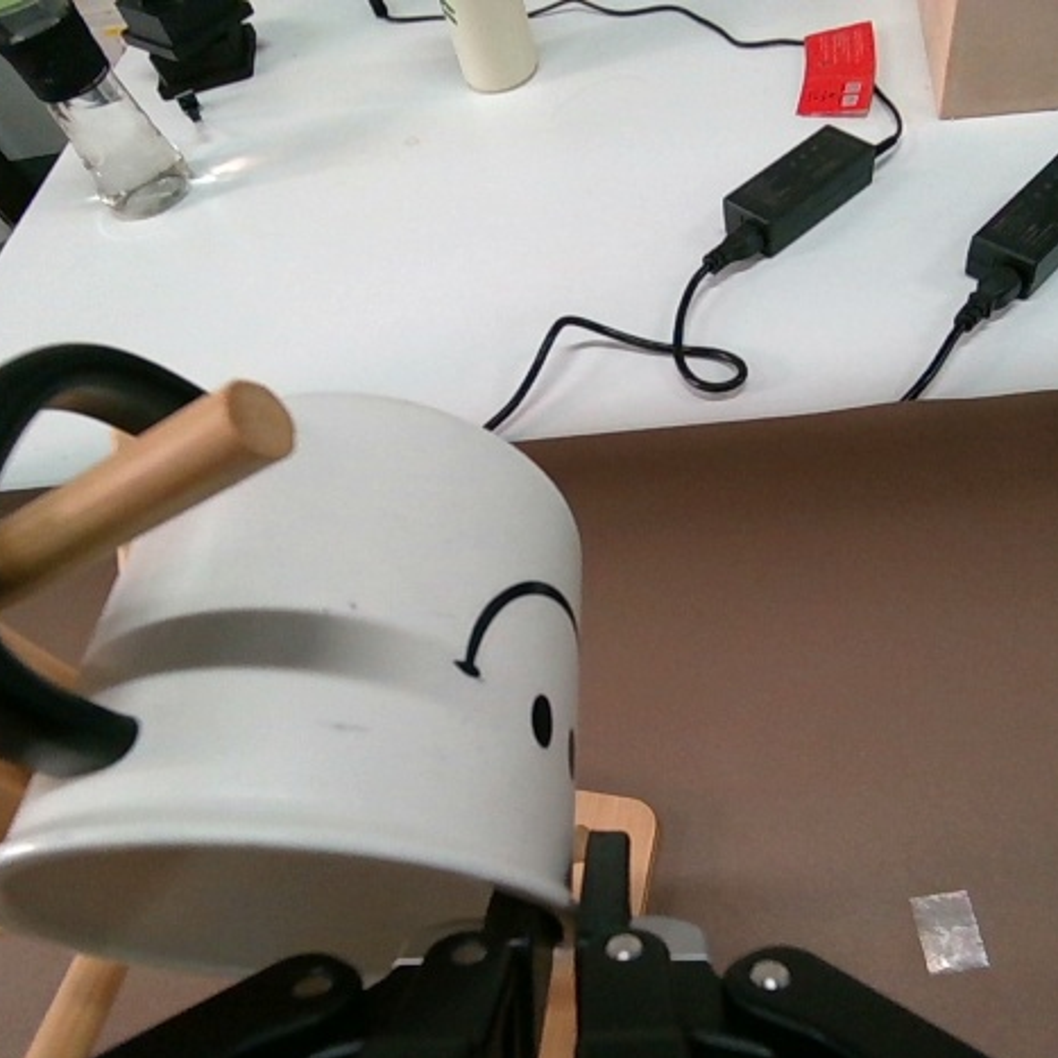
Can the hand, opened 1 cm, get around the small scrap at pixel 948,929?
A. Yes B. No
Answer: B.
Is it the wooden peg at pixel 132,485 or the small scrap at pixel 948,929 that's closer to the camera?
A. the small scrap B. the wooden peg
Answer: B.
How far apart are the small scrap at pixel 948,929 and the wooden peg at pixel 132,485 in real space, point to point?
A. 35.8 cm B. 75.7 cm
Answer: A.
